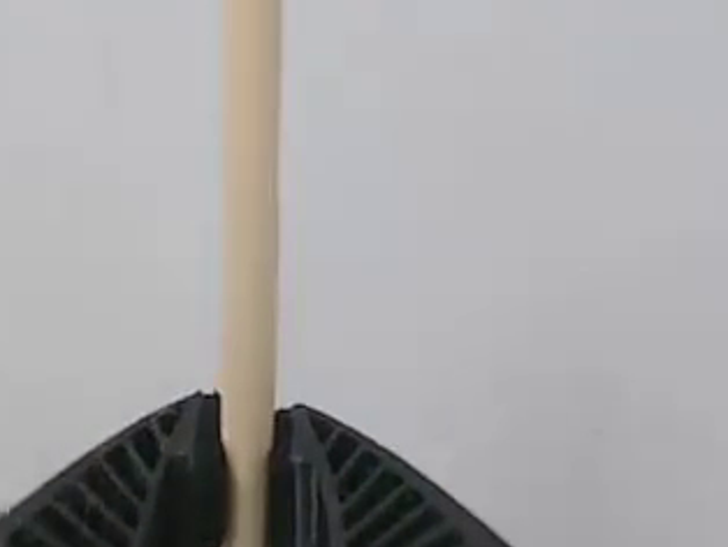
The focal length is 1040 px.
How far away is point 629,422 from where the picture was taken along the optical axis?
17.80 inches

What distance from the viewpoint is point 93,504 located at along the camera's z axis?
10.3cm

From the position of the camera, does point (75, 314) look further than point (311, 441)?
Yes

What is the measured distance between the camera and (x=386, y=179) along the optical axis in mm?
415

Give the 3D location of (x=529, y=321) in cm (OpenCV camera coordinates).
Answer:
(6.8, 1.9, 43.6)

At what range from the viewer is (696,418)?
44.7cm

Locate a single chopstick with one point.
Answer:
(249,12)

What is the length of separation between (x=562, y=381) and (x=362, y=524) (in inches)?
13.93

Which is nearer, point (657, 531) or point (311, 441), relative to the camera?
point (311, 441)

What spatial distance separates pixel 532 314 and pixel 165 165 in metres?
0.16

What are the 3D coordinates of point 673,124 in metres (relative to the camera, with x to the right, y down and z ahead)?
(0.115, -0.056, 0.392)

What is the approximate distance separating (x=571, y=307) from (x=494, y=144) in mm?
77

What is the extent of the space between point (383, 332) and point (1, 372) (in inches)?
7.16

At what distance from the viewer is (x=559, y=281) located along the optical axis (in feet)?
1.40

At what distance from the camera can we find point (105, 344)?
1.536 ft

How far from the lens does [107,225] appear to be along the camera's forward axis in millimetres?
441

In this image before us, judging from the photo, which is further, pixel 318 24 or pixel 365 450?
pixel 318 24

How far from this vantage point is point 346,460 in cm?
11.8
